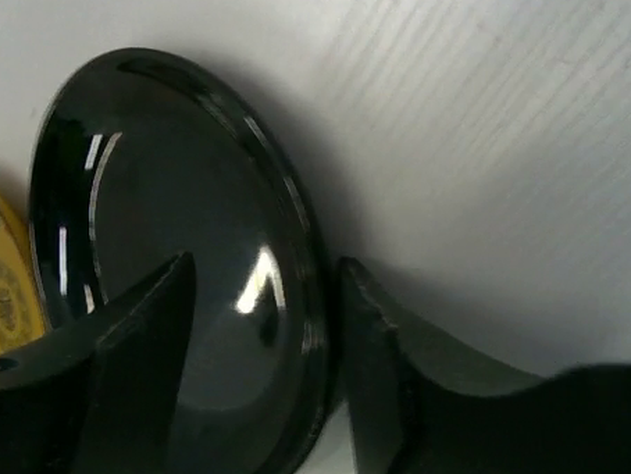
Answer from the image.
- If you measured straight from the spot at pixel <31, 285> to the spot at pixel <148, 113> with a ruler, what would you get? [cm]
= 12.4
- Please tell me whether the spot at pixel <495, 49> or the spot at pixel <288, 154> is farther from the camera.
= spot at pixel <288, 154>
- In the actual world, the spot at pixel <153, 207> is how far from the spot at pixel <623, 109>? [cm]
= 14.1
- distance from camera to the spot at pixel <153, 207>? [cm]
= 18.5
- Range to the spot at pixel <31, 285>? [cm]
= 24.5
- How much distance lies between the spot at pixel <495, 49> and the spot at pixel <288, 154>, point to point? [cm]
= 6.1
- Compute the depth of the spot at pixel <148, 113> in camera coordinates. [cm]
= 17.1
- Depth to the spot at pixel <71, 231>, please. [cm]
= 21.0
